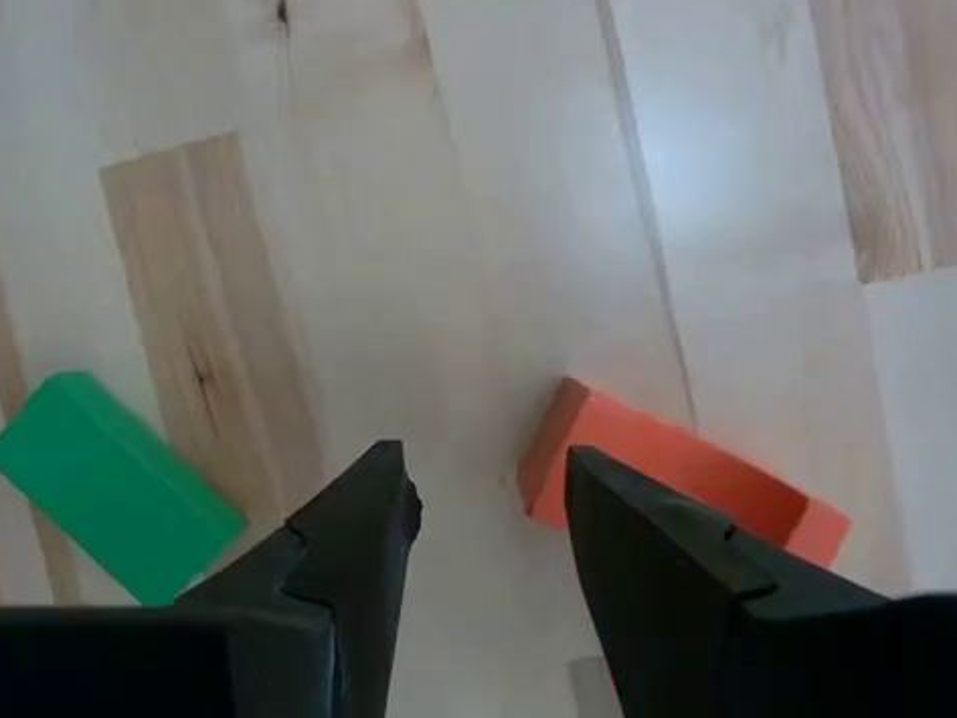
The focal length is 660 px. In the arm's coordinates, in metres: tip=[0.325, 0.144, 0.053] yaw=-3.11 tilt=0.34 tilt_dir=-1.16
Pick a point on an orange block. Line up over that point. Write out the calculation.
Orange block: at (796, 522)
Going straight down, the gripper lands at: (498, 423)
Offset right in the image ≈ 0.061 m
Offset up in the image ≈ -0.015 m
Image right, in the arm's axes = (cos(yaw), sin(yaw)) = (cos(-3.11), sin(-3.11)) = (-1.000, -0.032)
Image up, in the arm's axes = (-sin(yaw), cos(yaw)) = (0.032, -1.000)
Move = offset right × image right + offset up × image up = 0.061 × (-1.000, -0.032) + (-0.015) × (0.032, -1.000) = (-0.061, 0.013) m
Target = tip + move = (0.325, 0.144) + (-0.061, 0.013) = (0.264, 0.157) m
Length of the move = √((-0.061)² + 0.013²) = 0.062 m
Lined up before moving (within 0.02 m)? 0.062 ≥ 0.02, so no
